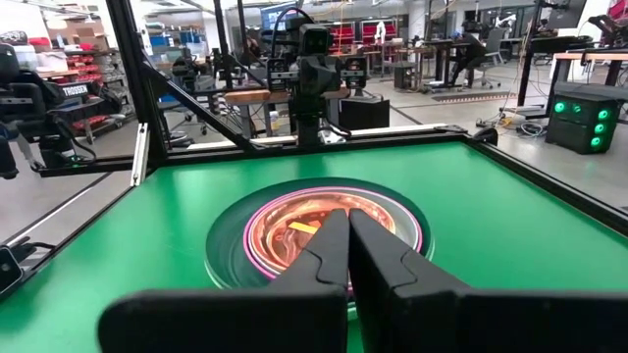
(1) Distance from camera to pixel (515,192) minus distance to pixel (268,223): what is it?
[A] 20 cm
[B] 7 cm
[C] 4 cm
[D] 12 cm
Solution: [D] 12 cm
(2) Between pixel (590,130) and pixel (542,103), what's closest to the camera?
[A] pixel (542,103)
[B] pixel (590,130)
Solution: [B] pixel (590,130)
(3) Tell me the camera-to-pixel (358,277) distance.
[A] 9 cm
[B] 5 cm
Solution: [A] 9 cm
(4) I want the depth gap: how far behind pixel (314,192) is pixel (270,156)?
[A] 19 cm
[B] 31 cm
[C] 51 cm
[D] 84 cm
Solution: [B] 31 cm
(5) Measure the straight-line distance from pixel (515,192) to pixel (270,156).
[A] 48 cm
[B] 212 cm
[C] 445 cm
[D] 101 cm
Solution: [A] 48 cm
